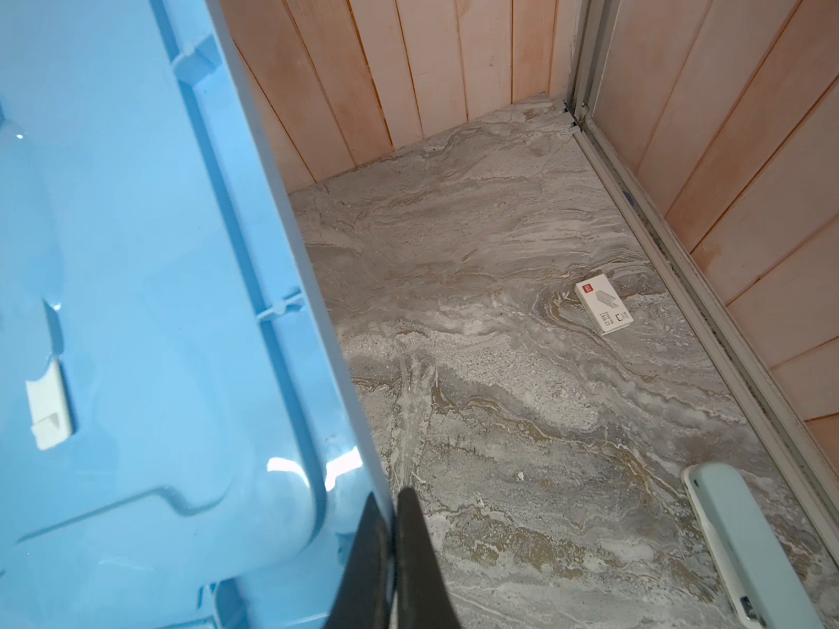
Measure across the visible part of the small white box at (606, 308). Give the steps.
Actual span ≈ 5.7 cm
Edge pixels: (588, 279), (618, 328)
Span in the image = √((618 − 588)² + (328 − 279)²) = 57 px
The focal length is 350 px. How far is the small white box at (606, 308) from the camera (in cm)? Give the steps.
Distance from the camera = focal length × actual span / span in the image = 350 × 5.7 / 57 = 35.0 cm
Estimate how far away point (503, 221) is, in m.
0.45
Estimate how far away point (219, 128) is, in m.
0.10
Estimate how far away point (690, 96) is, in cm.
35.7
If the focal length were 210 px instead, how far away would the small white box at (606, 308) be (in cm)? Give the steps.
Distance from the camera = focal length × actual span / span in the image = 210 × 5.7 / 57 = 21.0 cm
